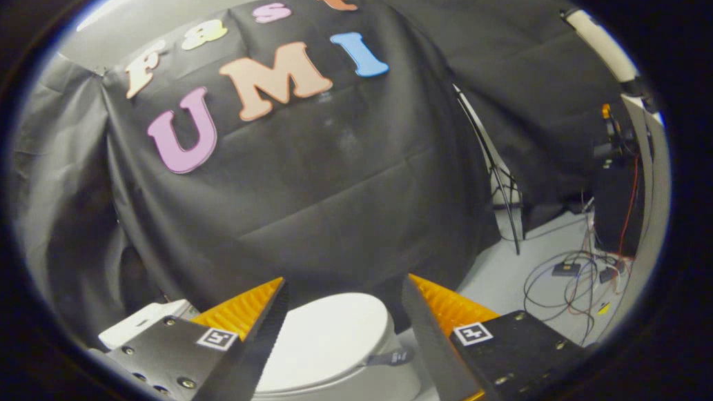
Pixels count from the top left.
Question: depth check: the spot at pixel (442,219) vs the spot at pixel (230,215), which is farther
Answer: Of the spot at pixel (442,219) and the spot at pixel (230,215), the more distant from the viewpoint is the spot at pixel (442,219).

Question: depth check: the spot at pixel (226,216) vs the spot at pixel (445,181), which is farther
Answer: Of the spot at pixel (226,216) and the spot at pixel (445,181), the more distant from the viewpoint is the spot at pixel (445,181).

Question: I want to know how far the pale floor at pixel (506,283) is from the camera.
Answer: The pale floor at pixel (506,283) sits 67.4 cm from the camera.

